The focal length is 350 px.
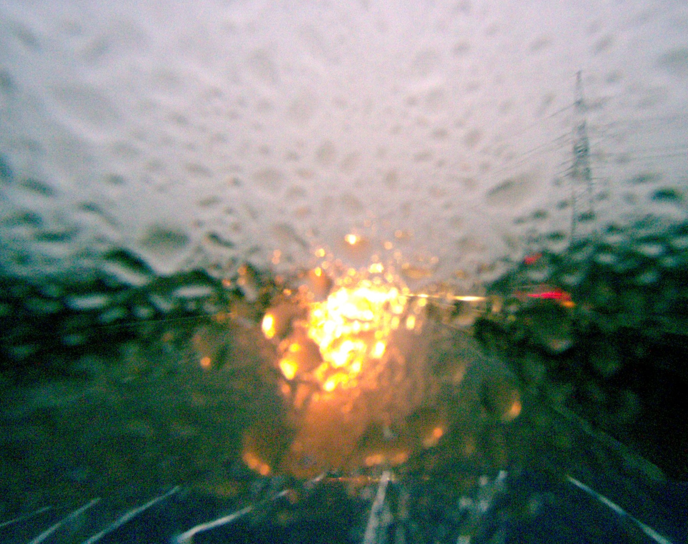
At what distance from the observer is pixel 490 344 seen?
9498 mm

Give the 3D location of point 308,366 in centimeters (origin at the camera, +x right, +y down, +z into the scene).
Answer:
(-78, 225, 823)

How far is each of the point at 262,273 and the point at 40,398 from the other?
43025mm

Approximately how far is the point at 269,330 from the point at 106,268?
28.7 meters

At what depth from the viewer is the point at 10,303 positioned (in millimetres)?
30092

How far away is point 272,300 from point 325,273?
34855 mm

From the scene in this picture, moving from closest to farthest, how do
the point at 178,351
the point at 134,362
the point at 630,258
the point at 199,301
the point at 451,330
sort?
the point at 134,362
the point at 178,351
the point at 451,330
the point at 199,301
the point at 630,258

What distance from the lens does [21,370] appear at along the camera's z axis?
33.2 feet

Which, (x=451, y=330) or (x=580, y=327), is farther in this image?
(x=451, y=330)

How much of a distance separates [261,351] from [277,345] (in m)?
1.13

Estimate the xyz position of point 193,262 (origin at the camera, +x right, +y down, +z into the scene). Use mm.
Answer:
(-16156, -890, 40808)

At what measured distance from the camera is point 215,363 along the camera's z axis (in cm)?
951

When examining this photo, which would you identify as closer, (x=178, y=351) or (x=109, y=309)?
(x=178, y=351)

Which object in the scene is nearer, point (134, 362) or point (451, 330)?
point (134, 362)

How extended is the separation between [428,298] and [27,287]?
33017mm

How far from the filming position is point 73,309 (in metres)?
30.3

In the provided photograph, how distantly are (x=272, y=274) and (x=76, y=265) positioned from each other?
2840cm

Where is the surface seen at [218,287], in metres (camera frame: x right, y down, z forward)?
(-13.92, 1.93, 41.56)

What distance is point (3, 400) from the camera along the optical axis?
7007 millimetres

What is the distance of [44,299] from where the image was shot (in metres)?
29.5

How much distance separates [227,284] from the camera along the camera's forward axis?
41.7m

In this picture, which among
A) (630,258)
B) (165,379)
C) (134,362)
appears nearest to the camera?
(165,379)

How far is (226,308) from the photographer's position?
1656 inches
